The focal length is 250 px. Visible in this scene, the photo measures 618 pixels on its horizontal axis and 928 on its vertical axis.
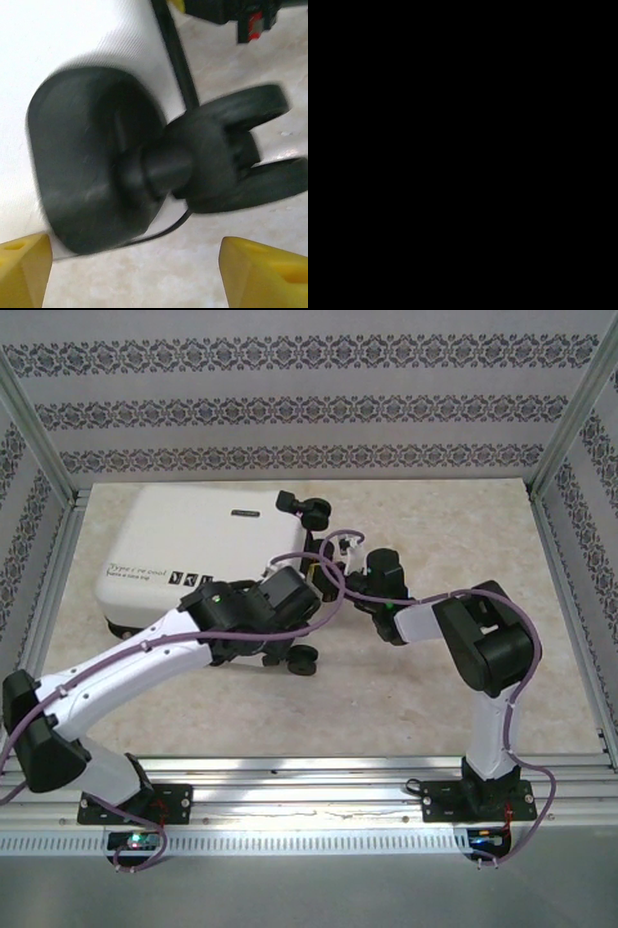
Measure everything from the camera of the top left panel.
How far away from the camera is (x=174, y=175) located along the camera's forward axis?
0.08 m

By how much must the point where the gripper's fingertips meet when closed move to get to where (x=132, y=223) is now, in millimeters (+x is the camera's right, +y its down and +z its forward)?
(0, -12, -9)

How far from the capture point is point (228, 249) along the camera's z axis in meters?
0.09

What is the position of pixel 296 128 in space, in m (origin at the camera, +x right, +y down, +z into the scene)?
(0.156, -0.028, 0.289)

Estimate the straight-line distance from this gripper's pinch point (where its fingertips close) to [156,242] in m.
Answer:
0.22

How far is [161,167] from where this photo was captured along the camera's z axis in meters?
0.08

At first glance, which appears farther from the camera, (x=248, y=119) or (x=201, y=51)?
(x=201, y=51)

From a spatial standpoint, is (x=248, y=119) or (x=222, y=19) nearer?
(x=248, y=119)

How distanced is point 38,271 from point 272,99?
0.10 meters

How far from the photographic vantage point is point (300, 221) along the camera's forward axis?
0.28 metres

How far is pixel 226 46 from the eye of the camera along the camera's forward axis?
0.32 meters

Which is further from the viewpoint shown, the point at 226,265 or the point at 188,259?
the point at 188,259

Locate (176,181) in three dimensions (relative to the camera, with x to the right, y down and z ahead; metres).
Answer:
(0.007, 0.009, 0.084)

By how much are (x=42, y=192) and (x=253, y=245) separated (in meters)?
0.07

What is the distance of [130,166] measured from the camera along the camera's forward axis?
82mm

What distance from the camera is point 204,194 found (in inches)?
3.31

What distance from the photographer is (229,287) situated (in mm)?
87

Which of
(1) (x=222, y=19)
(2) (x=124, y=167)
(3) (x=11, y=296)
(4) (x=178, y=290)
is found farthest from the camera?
(4) (x=178, y=290)

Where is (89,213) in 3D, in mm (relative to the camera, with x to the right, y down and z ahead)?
(-21, 19, 79)

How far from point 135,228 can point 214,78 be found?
0.879 ft

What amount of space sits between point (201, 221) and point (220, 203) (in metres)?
0.22

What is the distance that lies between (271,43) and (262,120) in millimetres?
266

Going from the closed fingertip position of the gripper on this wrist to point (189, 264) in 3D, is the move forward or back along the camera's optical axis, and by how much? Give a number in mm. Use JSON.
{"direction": "forward", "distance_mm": 197}

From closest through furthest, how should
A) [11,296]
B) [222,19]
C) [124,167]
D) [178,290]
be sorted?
[11,296], [124,167], [222,19], [178,290]

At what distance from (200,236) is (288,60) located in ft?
0.74

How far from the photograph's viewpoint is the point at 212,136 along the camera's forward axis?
0.273ft

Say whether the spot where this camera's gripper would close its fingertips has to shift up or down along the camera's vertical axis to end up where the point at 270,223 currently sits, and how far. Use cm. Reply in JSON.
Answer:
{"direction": "down", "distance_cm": 4.0}
